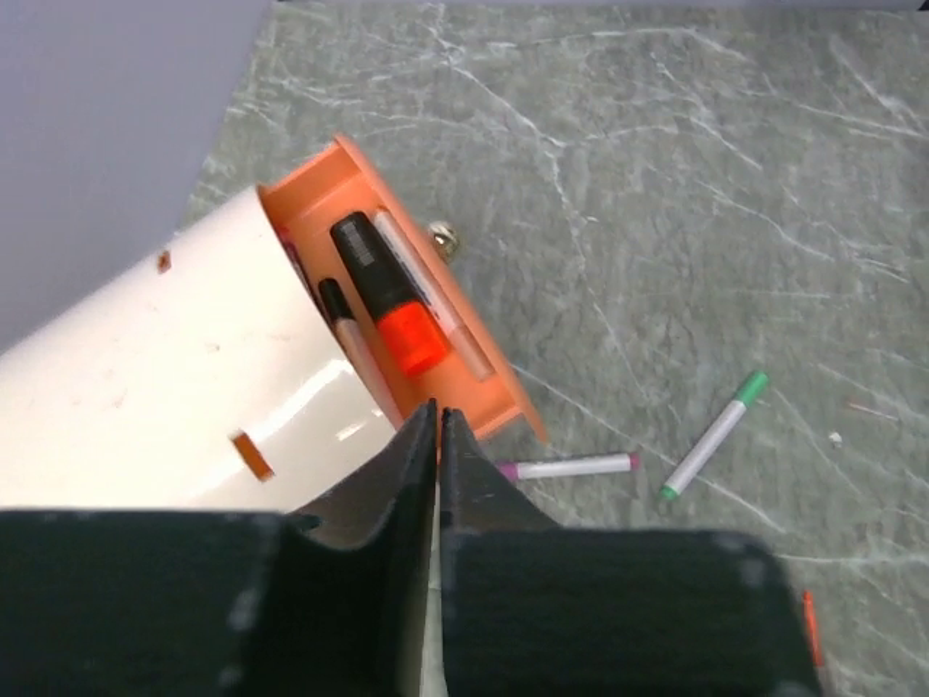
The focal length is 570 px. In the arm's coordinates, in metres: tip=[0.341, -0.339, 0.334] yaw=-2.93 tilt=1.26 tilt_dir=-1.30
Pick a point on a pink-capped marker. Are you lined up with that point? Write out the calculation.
Pink-capped marker: pixel (607, 463)
Going straight down, the gripper lands at: (530, 522)
Offset right in the image: about 0.060 m
Offset up in the image: about 0.042 m
Image right, in the arm's axes = (cos(yaw), sin(yaw)) = (cos(-2.93), sin(-2.93)) = (-0.978, -0.210)
Image up, in the arm's axes = (-sin(yaw), cos(yaw)) = (0.210, -0.978)
Move = offset right * image right + offset up * image up = 0.060 * (-0.978, -0.210) + 0.042 * (0.210, -0.978) = (-0.050, -0.054) m
New position = tip + move = (0.341, -0.339) + (-0.050, -0.054) = (0.291, -0.393) m
Distance to move = sqrt((-0.050)^2 + (-0.054)^2) = 0.074 m
Lined up (within 0.02 m)? 0.074 >= 0.02, so no
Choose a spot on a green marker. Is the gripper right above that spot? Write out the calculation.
Green marker: pixel (756, 384)
Going straight down, the gripper lands at: (530, 522)
Offset right in the image: about 0.179 m
Offset up in the image: about 0.103 m
Image right, in the arm's axes = (cos(yaw), sin(yaw)) = (cos(-2.93), sin(-2.93)) = (-0.978, -0.210)
Image up, in the arm's axes = (-sin(yaw), cos(yaw)) = (0.210, -0.978)
Move = offset right * image right + offset up * image up = 0.179 * (-0.978, -0.210) + 0.103 * (0.210, -0.978) = (-0.153, -0.138) m
New position = tip + move = (0.341, -0.339) + (-0.153, -0.138) = (0.188, -0.477) m
Distance to move = sqrt((-0.153)^2 + (-0.138)^2) = 0.206 m
Lined up (within 0.02 m)? 0.206 >= 0.02, so no
